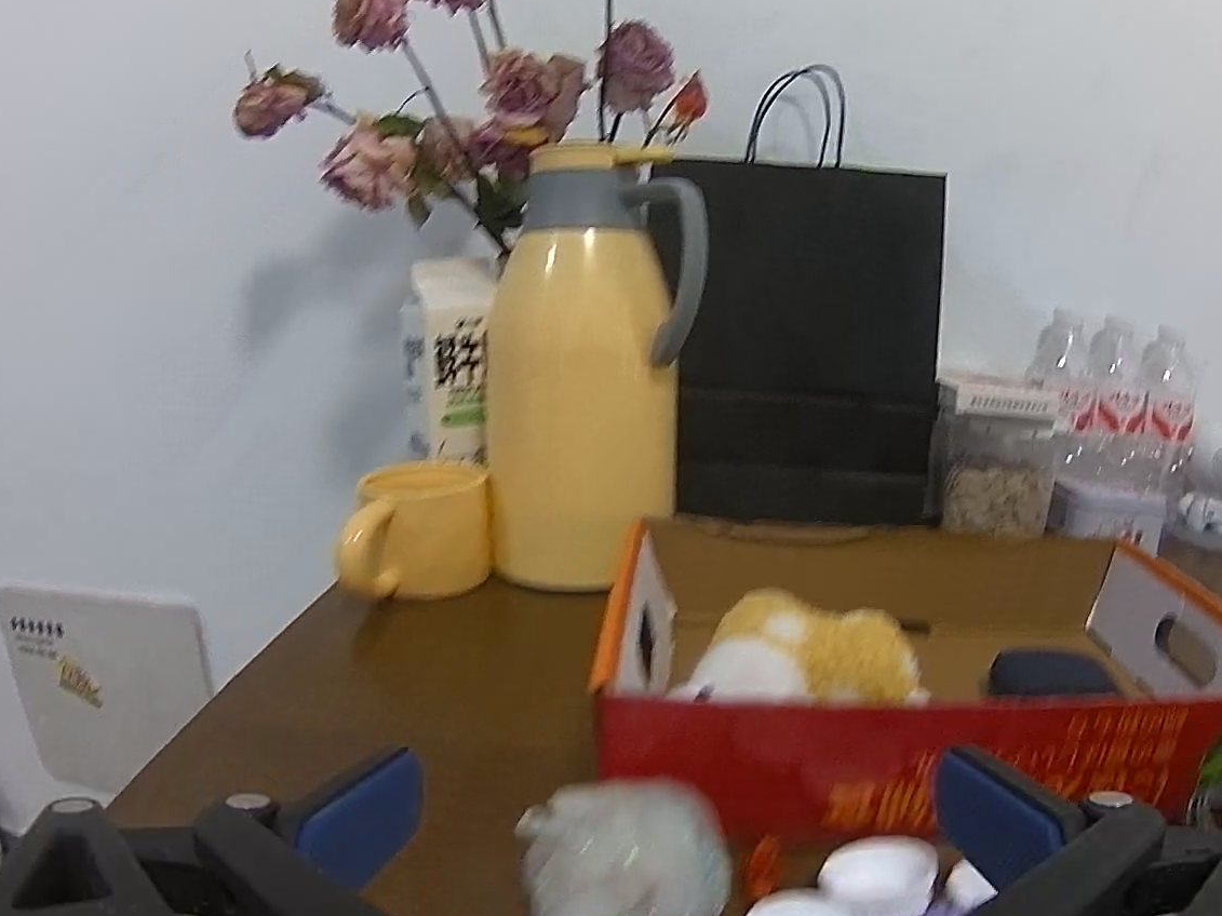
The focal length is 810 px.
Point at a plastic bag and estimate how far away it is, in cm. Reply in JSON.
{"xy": [628, 867], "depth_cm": 22.5}
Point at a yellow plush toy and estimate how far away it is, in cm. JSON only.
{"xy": [778, 648], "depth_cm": 36.7}
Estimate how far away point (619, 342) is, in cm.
52.2
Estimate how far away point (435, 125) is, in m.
0.598
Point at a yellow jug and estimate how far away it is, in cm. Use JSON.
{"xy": [586, 336], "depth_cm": 51.6}
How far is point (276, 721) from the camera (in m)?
0.379
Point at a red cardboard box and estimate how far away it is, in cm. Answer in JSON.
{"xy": [1204, 730], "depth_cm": 28.2}
